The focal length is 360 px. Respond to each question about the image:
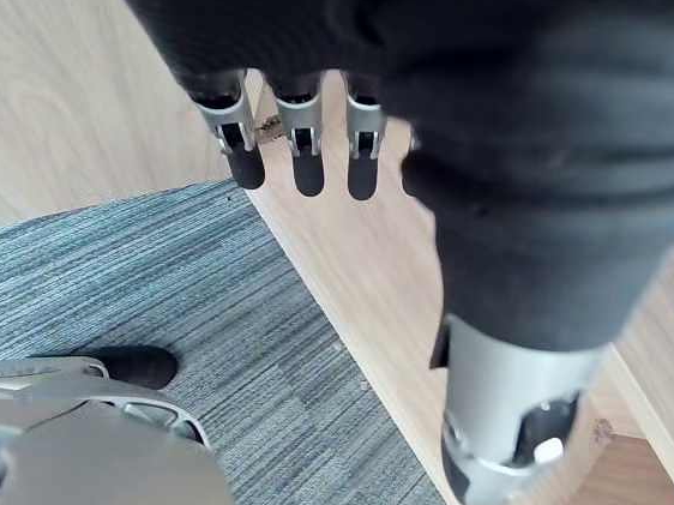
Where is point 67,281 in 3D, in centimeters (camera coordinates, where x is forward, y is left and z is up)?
(55.2, 39.2, -4.2)

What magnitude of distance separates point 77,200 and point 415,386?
585 millimetres

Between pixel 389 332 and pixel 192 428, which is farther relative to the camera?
pixel 389 332

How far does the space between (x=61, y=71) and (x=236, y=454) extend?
52.7 cm

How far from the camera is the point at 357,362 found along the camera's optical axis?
0.66m

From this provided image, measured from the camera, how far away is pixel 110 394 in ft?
0.53

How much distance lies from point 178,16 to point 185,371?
59.1cm

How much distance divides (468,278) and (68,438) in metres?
0.15

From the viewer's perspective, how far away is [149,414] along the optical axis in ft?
0.53

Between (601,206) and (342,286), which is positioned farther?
(342,286)

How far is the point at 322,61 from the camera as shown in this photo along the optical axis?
0.07 m

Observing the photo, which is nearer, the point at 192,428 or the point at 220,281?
the point at 192,428

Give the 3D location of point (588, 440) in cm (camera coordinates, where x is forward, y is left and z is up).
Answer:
(69.7, -49.4, -37.0)

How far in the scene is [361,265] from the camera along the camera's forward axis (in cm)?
64.5

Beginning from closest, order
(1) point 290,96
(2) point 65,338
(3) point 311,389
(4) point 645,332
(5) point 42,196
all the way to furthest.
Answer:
(1) point 290,96 → (4) point 645,332 → (5) point 42,196 → (2) point 65,338 → (3) point 311,389

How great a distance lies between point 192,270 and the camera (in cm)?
61.4

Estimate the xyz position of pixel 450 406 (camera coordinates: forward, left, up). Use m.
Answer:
(0.069, -0.022, -0.029)

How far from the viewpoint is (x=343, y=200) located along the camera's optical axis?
66.3cm

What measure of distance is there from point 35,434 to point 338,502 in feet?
1.94

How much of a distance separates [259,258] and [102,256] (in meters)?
0.24

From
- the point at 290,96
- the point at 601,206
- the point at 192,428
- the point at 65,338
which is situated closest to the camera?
the point at 601,206

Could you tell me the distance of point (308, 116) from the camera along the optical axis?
0.15 m

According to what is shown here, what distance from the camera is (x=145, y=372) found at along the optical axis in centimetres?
53.3
